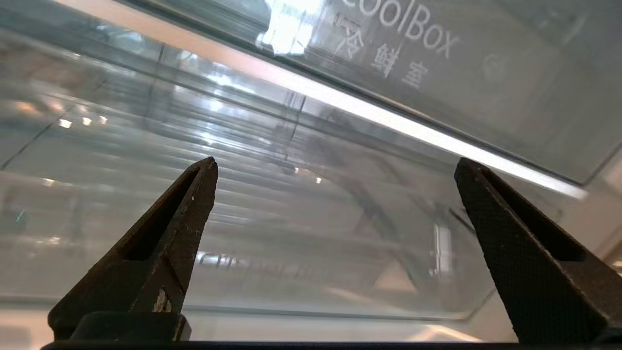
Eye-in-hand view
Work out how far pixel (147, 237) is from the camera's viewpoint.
About 8.3 cm
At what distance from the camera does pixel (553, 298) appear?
About 7.2 cm
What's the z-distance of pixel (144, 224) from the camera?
About 8.3 cm
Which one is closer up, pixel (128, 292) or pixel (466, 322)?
Pixel (128, 292)
